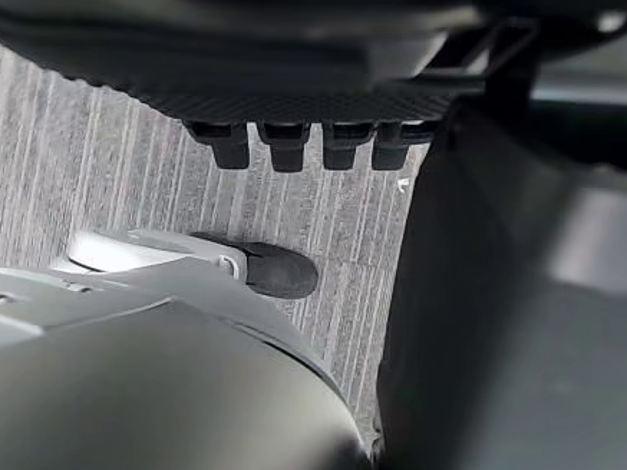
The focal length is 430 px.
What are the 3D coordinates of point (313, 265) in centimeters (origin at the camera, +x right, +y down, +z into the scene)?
(0.0, 4.3, 59.7)

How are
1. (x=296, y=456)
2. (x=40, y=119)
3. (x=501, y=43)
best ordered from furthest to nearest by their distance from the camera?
(x=40, y=119)
(x=296, y=456)
(x=501, y=43)

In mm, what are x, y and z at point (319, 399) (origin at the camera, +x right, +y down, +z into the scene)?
(1, 36, 94)

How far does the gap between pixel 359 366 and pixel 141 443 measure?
58.2 centimetres

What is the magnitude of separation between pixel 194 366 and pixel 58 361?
23 millimetres

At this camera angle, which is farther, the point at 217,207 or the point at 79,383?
the point at 217,207

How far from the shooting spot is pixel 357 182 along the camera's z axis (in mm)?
601

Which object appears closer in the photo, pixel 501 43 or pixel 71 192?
pixel 501 43

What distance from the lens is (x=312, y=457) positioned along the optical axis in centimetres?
7.7

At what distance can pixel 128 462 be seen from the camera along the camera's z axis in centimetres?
6.1

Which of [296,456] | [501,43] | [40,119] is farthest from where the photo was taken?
[40,119]

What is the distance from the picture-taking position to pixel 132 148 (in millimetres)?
569

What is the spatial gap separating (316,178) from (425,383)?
540 mm

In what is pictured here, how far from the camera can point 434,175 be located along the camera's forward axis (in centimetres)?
6.5

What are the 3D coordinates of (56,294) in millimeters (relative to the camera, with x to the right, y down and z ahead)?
(-73, 17, 121)

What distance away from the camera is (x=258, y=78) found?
6.3cm

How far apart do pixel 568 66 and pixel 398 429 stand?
0.06 m

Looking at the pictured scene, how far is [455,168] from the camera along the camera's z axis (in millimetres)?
58

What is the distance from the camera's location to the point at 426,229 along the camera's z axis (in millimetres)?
66

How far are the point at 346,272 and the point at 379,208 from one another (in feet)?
0.34

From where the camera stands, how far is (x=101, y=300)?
0.12 metres

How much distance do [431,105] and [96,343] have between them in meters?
0.07

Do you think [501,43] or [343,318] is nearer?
[501,43]
